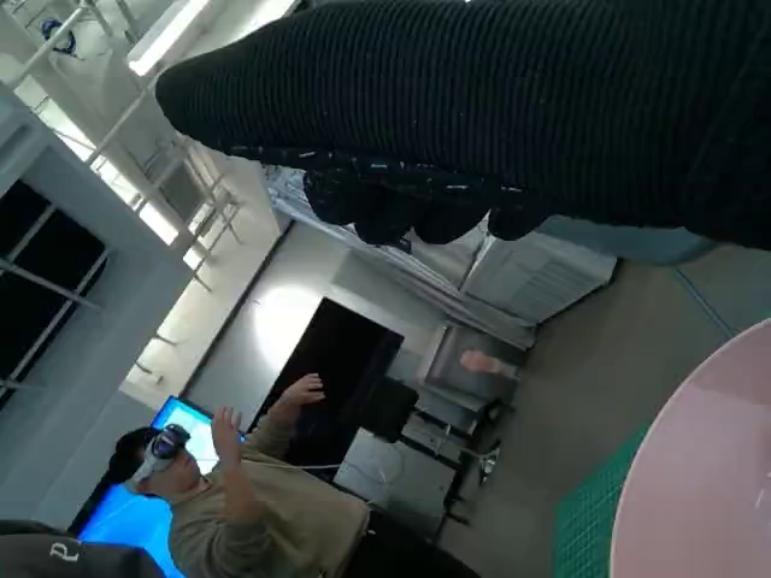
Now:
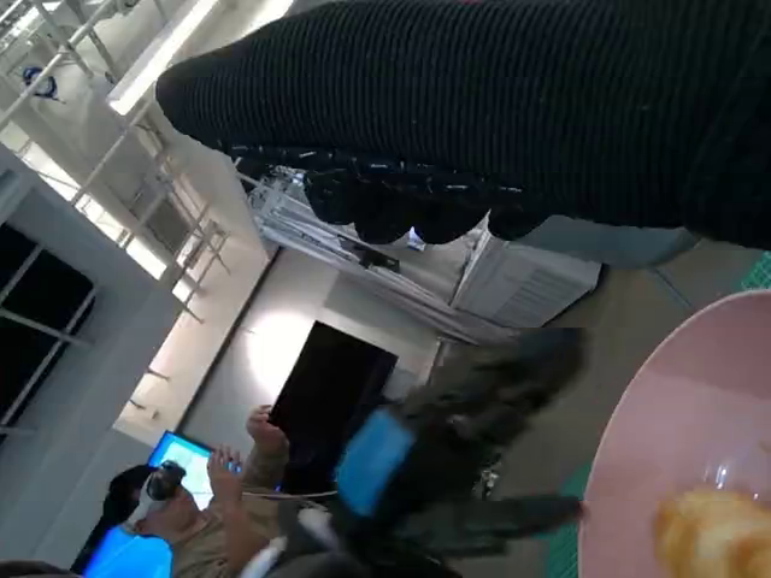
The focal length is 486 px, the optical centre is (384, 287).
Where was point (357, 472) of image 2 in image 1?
moved
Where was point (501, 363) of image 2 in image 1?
moved
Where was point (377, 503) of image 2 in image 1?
moved
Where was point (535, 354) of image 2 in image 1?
moved
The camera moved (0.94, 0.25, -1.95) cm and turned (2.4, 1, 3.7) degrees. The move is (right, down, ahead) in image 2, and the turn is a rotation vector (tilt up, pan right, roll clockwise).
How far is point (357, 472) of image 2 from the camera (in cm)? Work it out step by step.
In image 1: it moved, so can't triangulate
Depth by eye ~ 18.7 cm
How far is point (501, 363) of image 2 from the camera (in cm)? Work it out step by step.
In image 1: it moved, so can't triangulate
Depth by eye ~ 21.1 cm
